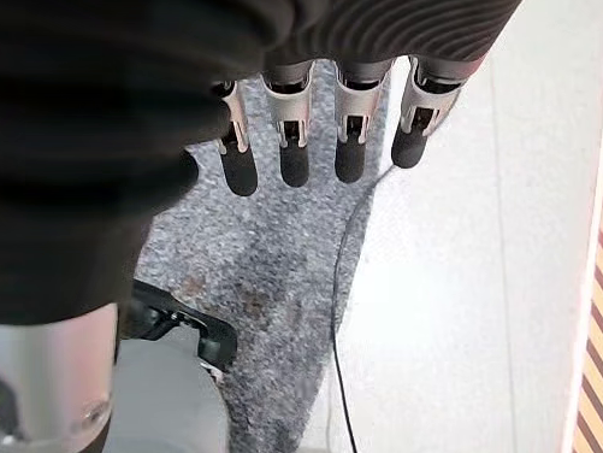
Tell me the distance from the camera to pixel x=579, y=193. Tell me briefly. Around 67.4 cm.
Tell me the distance from the camera to pixel x=377, y=171. Tell me briefly. Around 58.6 cm.
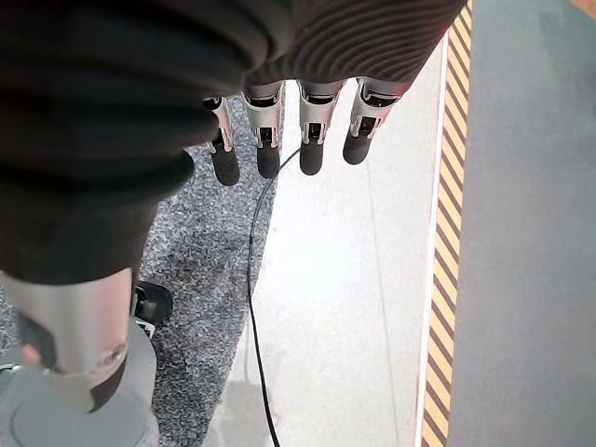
Tell me the distance from the camera to pixel x=399, y=426. Tell me briefly. Around 67.9 cm.
Tell me the distance from the camera to pixel x=95, y=75. Tell me briefly. Around 4.3 cm.
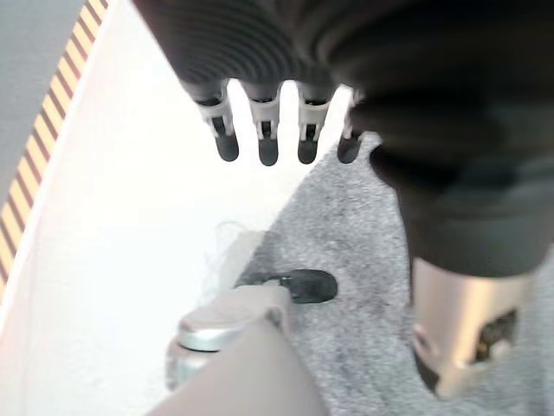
Tell me the distance from the camera to pixel x=75, y=371. Tell me briefly. Around 58.7 cm.
Tell me the distance from the camera to pixel x=23, y=266. Tell me briefly. Around 64.1 cm.
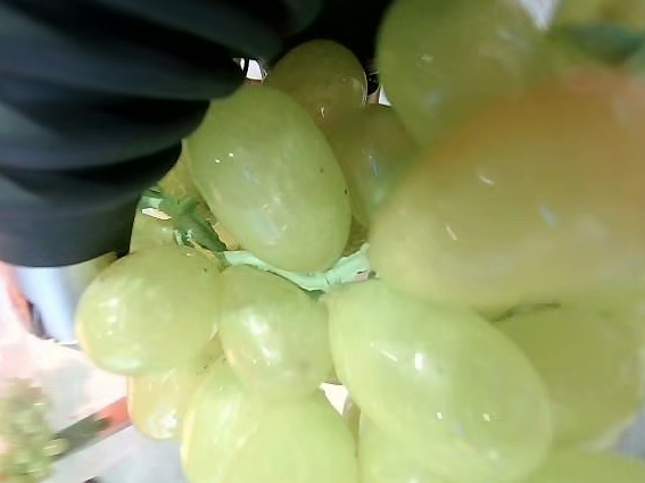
Tell me the distance from the camera to pixel x=611, y=41. Tell me briefly. Around 7.6 cm.
Tell me the distance from the camera to pixel x=182, y=317. Tell me briefly. Around 7.9 cm.
